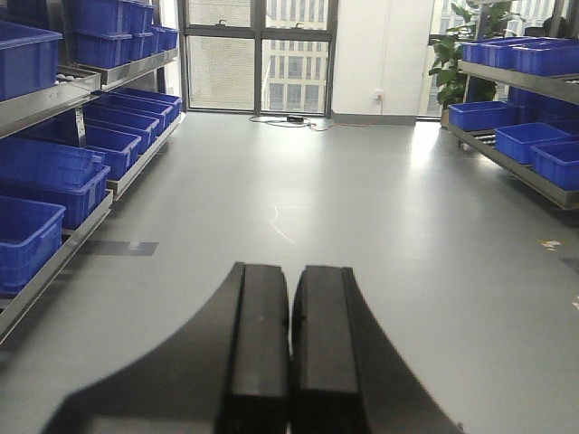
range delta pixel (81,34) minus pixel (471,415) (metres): 0.81
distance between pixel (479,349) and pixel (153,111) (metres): 2.75
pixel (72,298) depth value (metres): 1.64
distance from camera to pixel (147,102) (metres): 3.37
